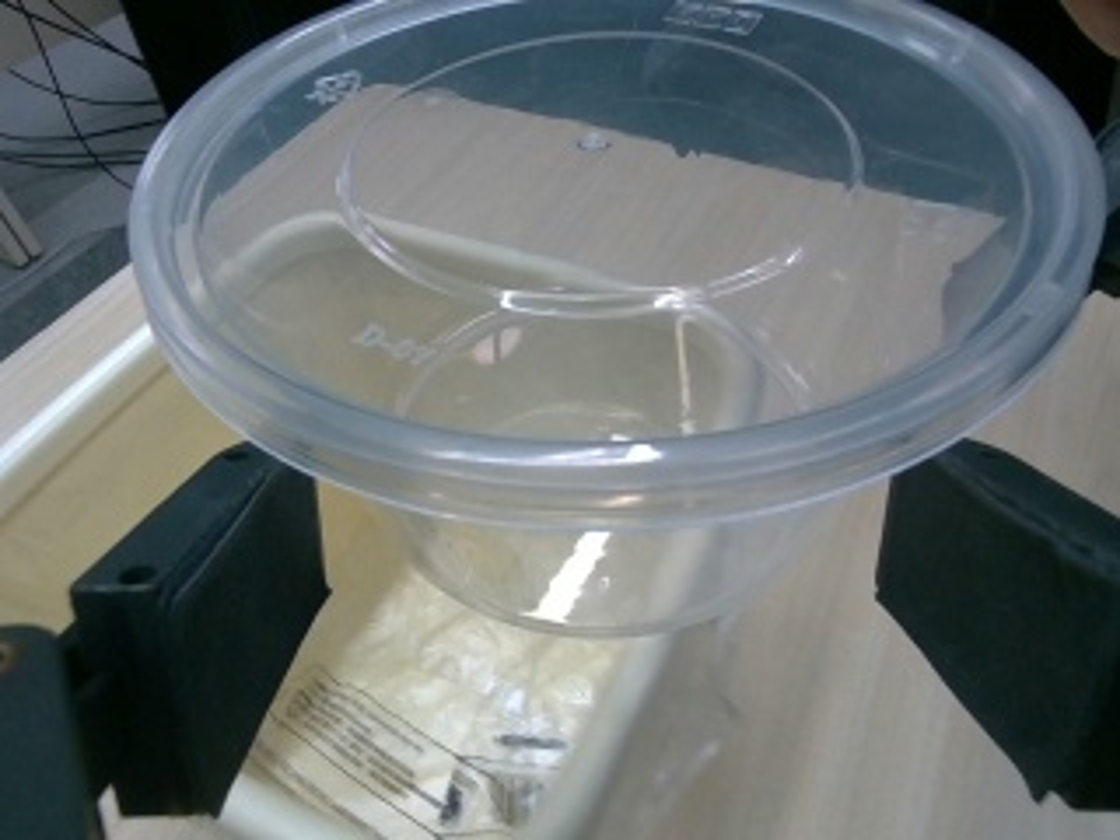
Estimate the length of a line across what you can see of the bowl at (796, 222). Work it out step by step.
Actual size: about 9.9 cm
Opposite edges: (148, 316), (1072, 316)
Size in pixels = 1072 - 148 = 924 px
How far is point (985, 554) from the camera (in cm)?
7.4
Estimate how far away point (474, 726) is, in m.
0.277
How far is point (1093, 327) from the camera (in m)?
0.401
